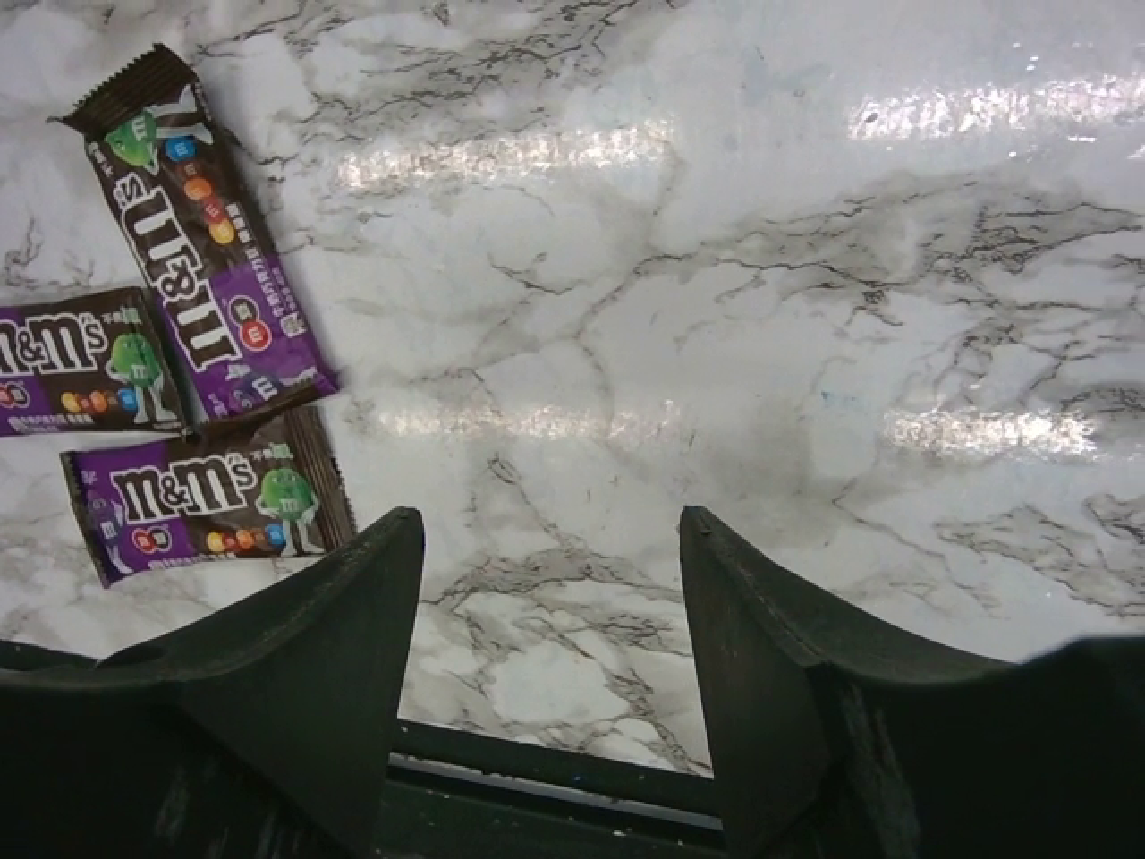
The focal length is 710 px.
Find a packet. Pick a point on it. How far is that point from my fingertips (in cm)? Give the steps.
Where the fingertips would meet: pixel (548, 526), depth ≈ 14.9 cm
Packet: pixel (253, 493), depth ≈ 28.4 cm
Forward = object depth - fingertip depth = 28.4 - 14.9 = 13.5 cm
Right of the fingertips ≈ -12.6 cm
Down from the fingertips ≈ 0.5 cm
Straight-line distance = √(forward² + right² + down²) = √(13.5² + (-12.6)² + 0.5²) = 18.5 cm
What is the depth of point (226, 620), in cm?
8.8
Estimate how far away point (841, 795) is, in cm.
6.2
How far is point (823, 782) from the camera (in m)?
0.064
